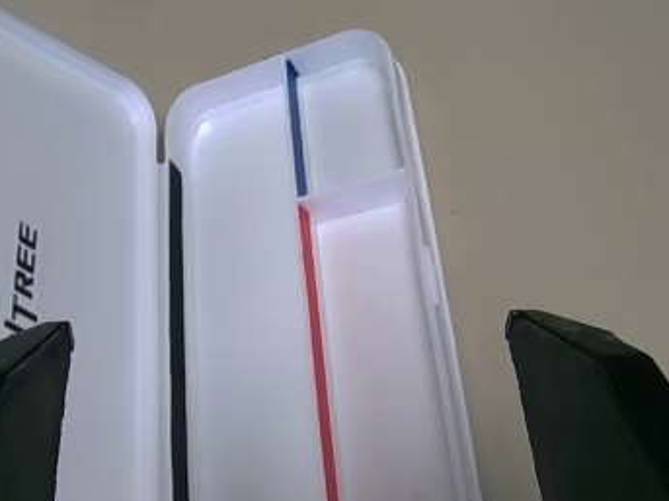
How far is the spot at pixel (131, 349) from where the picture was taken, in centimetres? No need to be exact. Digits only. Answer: 23
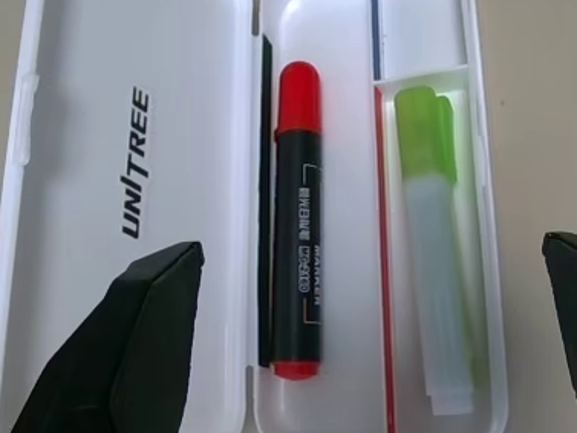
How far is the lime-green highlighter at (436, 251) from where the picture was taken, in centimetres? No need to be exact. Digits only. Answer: 20
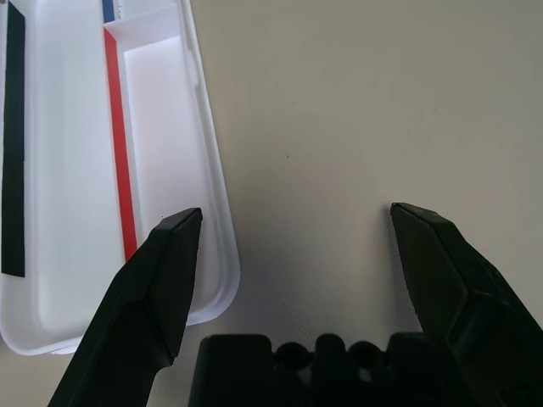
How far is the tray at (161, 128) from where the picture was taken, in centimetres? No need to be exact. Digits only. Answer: 15
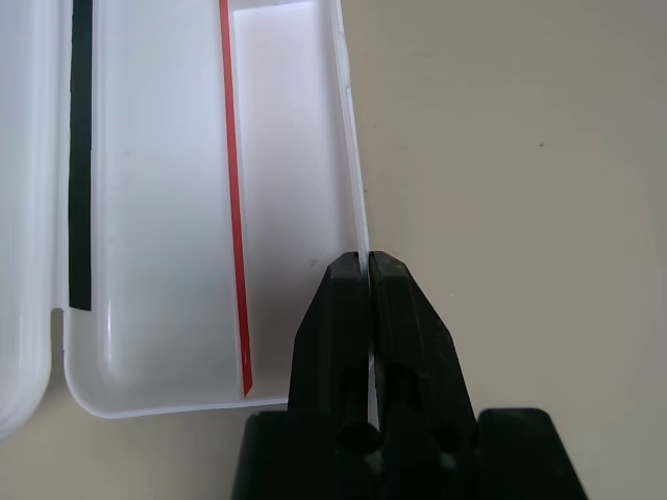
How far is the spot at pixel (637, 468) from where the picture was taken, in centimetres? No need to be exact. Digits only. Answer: 11
